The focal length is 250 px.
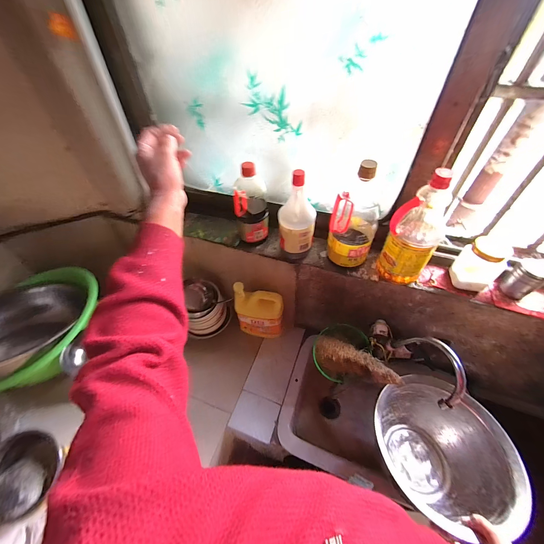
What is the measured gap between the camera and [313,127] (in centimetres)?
52.6

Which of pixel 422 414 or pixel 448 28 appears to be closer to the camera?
pixel 448 28

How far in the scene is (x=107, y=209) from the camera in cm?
79.9

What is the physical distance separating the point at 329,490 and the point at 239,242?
1.870 feet

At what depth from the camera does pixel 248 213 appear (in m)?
0.636

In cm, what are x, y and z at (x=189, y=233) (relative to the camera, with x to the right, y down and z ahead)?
(-24.4, -11.4, 73.2)

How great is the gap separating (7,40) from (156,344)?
0.715 m

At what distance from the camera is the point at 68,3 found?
44.2 cm

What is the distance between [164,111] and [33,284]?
2.006 feet

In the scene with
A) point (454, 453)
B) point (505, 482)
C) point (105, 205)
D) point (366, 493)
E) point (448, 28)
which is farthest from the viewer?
point (105, 205)

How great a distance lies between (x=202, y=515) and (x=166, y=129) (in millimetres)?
483

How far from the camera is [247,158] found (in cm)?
63.7

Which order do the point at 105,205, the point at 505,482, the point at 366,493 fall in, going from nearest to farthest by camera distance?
the point at 366,493 < the point at 505,482 < the point at 105,205

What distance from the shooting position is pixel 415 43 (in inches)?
15.45

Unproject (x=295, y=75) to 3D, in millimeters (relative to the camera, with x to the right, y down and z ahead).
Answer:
(44, -373, 468)

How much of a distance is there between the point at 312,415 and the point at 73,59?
43.39 inches

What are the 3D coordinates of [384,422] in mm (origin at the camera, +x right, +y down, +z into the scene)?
(308, 413, 680)

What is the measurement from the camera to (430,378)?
0.635m

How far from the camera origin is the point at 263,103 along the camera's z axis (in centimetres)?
52.3

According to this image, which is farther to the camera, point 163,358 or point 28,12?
point 28,12

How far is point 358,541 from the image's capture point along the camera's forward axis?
0.230 m

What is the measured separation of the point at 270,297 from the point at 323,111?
460 mm
